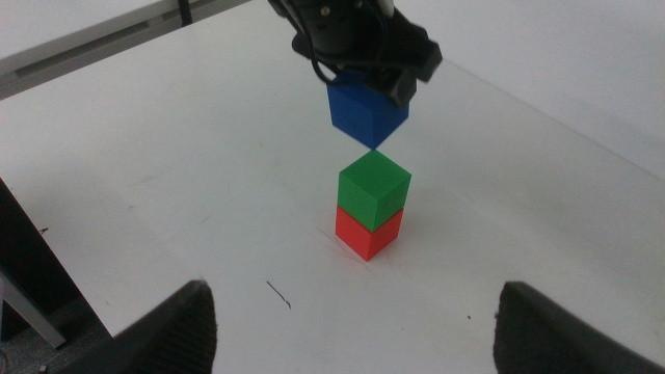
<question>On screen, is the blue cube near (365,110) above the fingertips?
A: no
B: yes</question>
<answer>B</answer>
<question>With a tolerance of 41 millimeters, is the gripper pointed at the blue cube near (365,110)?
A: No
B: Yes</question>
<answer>B</answer>
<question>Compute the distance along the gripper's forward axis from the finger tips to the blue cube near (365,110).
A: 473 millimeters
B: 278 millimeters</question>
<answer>B</answer>
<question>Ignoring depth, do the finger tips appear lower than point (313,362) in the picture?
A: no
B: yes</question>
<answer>A</answer>
